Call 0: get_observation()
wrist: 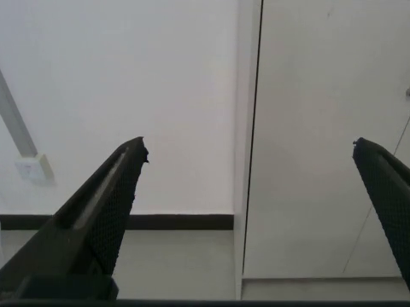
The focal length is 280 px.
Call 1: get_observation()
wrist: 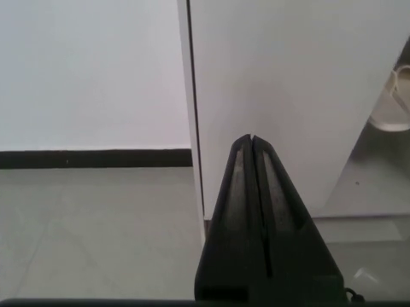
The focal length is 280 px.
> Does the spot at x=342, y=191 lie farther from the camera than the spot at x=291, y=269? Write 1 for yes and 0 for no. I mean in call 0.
0
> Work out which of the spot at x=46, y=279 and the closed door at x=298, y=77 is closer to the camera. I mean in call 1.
closed door at x=298, y=77
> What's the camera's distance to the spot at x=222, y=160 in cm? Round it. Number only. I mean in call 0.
65
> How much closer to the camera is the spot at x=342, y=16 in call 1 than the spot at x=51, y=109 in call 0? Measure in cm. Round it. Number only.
38
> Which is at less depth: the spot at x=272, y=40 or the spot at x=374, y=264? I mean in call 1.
spot at x=272, y=40
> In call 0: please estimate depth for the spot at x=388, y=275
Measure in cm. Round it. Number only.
57
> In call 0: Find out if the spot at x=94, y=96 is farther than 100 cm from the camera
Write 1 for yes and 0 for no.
0
